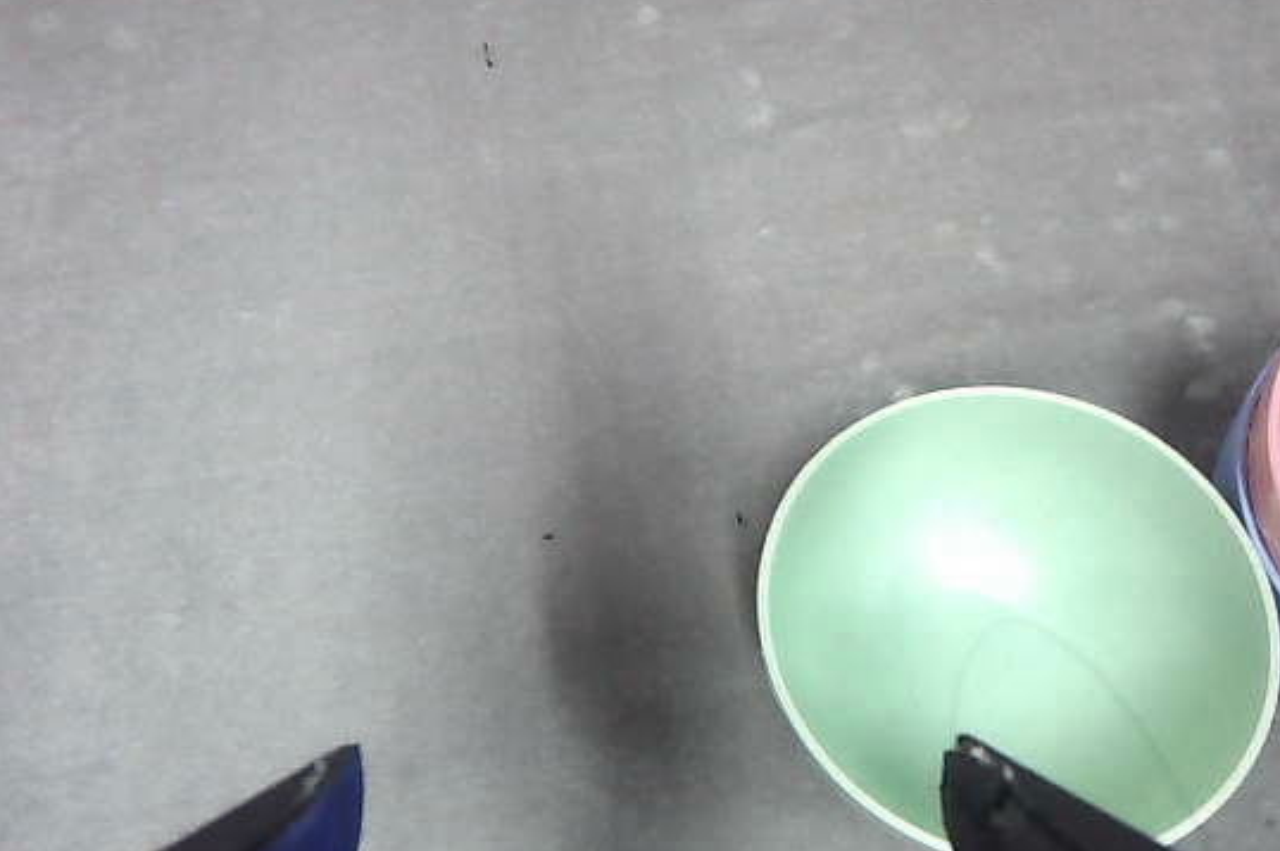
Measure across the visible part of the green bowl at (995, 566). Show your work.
Real span ≈ 14.8 cm
Edge pixels: (760, 627), (1271, 605)
Apparent span = sqrt((1271 - 760)^2 + (627 - 605)^2) = 511 px
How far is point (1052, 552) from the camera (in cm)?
38.0
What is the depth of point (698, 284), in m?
0.460
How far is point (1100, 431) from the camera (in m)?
0.346
